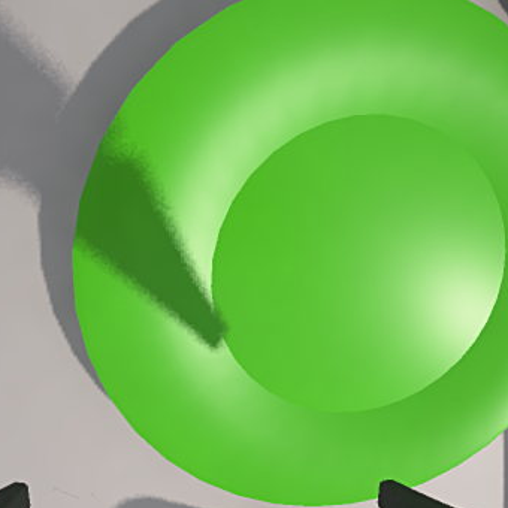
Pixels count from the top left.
(1) Robot, how far forward along the gripper's axis is the plate located at x=336, y=239 from your fingertips (inches)?
Solution: 1.0
(2) Specify the displacement of the fingertips to the surface at x=316, y=271, resolved along the gripper's left-right, up-down and forward-back axes. Answer in inches.
Solution: 1.5 right, 2.6 up, 1.2 forward
(3) Is the plate located at x=336, y=239 located at the right of the gripper, in this picture?
Solution: yes
